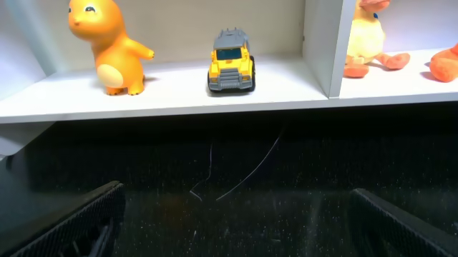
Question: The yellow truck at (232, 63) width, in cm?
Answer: 5.7

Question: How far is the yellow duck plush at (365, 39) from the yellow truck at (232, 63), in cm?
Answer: 20.4

